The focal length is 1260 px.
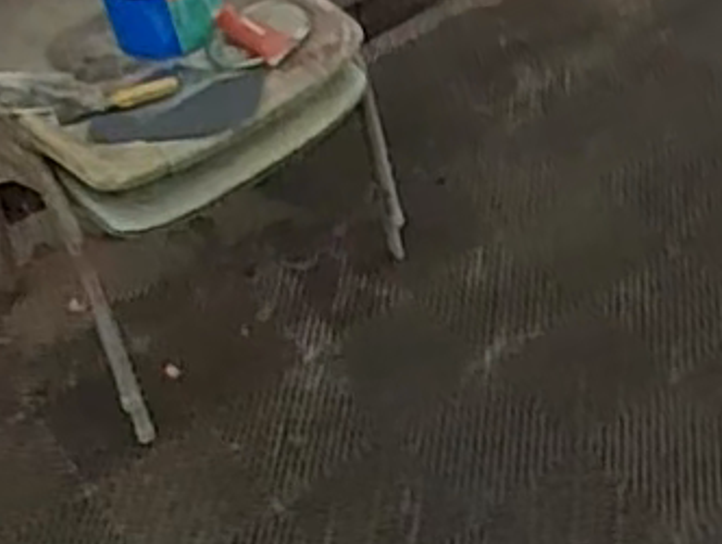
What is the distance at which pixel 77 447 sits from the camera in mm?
1837

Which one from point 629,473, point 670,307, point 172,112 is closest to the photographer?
point 172,112

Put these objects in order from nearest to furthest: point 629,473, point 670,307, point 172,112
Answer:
point 172,112, point 629,473, point 670,307

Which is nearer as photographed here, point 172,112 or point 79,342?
point 172,112

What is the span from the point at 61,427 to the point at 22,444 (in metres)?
0.063

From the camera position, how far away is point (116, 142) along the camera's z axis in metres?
1.571

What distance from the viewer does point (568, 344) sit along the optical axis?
6.468ft

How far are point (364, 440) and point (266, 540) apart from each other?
19.9cm

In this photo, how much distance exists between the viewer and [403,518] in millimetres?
1771

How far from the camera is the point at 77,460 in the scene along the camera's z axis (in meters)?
1.828

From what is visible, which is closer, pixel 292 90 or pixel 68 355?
pixel 292 90

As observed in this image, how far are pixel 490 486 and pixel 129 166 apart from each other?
26.79 inches

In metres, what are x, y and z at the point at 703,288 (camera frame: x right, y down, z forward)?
(0.536, 0.026, 1.966)

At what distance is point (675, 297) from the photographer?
1965mm

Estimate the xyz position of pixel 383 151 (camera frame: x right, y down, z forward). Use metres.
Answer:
(0.035, -0.186, 1.944)

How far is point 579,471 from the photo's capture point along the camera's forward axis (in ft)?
5.883

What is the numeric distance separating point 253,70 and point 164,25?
169 millimetres

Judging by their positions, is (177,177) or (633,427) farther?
(633,427)

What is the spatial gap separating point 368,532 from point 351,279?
43.9 cm

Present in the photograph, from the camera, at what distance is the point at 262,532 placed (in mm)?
1752

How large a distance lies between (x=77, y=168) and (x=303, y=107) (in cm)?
31.4

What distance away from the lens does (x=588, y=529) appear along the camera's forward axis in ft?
5.732

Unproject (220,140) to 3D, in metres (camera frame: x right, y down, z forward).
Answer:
(-0.173, -0.162, 1.553)
